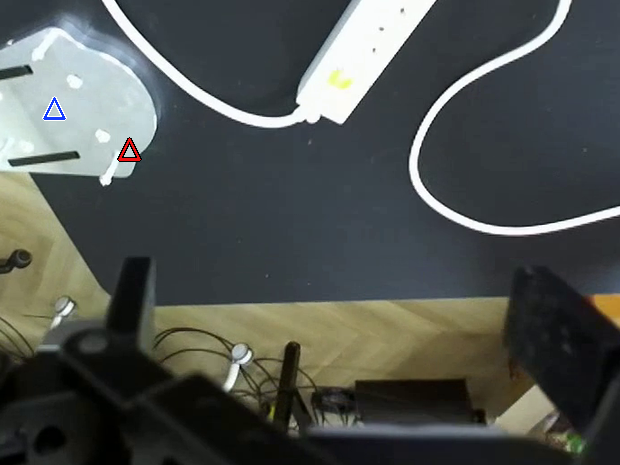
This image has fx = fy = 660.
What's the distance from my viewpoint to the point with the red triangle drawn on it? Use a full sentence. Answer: From the lens, the point with the red triangle drawn on it is about 69.3 cm away.
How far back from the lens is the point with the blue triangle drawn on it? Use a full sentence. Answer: In camera coordinates, the point with the blue triangle drawn on it has a depth of 66.3 cm.
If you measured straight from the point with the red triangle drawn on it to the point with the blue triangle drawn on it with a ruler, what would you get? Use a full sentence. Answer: A straight line from the point with the red triangle drawn on it to the point with the blue triangle drawn on it would be 9.0 cm long.
